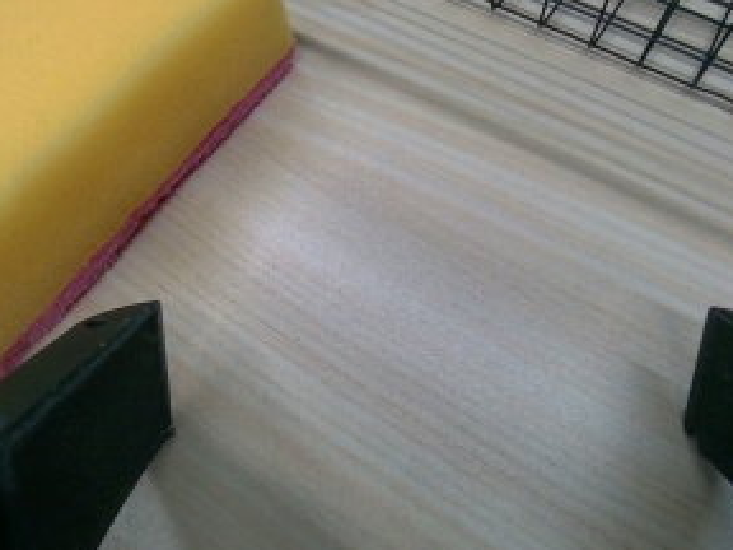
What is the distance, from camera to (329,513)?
9.1 cm

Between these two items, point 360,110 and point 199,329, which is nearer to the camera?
point 199,329

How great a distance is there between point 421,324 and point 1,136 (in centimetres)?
8.1

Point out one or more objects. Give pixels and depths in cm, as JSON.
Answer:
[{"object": "basket", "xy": [726, 54], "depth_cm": 13.9}, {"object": "sponge", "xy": [24, 143], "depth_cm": 9.3}]

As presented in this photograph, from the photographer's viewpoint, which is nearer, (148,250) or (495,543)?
(495,543)

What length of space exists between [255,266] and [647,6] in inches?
4.90

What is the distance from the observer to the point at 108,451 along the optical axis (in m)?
0.07

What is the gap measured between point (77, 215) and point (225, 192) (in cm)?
3.1

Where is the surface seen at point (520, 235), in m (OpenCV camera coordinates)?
(0.032, -0.008, 0.116)

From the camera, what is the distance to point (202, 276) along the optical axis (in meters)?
0.11

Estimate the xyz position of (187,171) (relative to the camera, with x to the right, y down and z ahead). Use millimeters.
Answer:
(-39, -22, 121)

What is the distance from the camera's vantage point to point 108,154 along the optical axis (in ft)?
0.33

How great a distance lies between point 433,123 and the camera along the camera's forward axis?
13.0 centimetres

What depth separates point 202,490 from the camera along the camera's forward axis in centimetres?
9.3

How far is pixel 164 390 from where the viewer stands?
0.08 meters

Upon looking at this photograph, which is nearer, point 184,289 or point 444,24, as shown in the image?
point 184,289

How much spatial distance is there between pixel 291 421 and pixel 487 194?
0.06m

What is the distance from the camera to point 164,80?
0.10 meters
